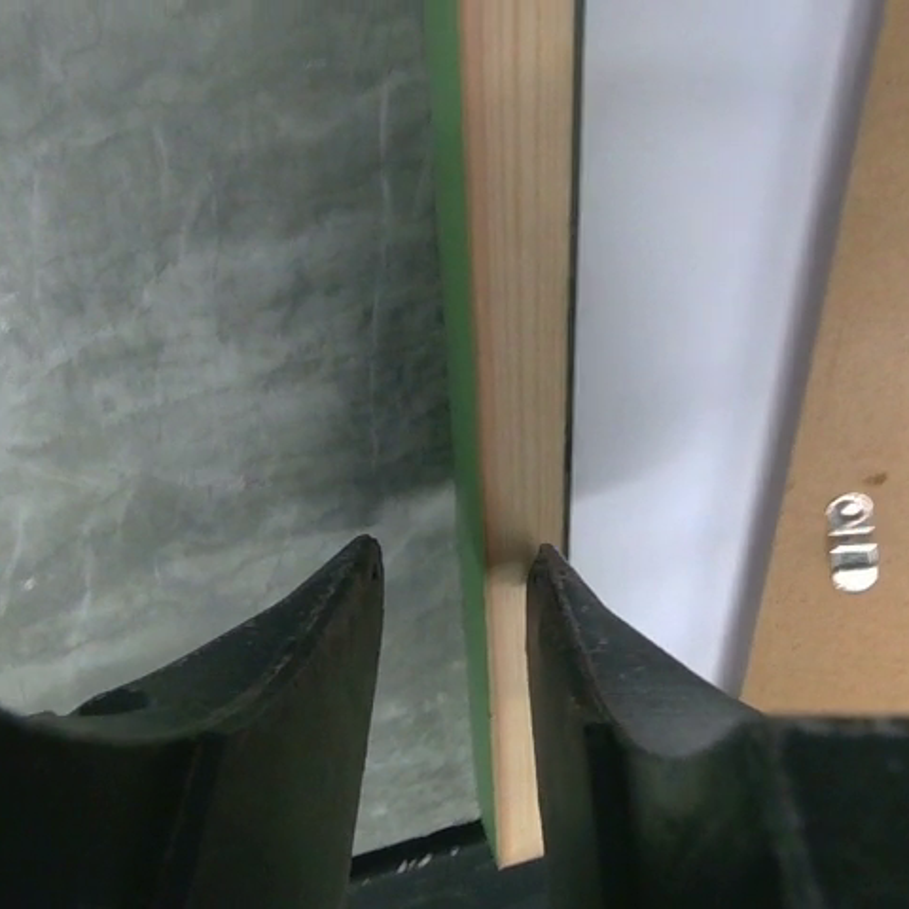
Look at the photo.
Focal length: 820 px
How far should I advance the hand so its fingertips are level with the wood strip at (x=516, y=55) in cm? 3
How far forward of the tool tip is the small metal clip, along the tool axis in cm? 3
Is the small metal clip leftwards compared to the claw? no
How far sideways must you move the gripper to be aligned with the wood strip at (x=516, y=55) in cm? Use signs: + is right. +1
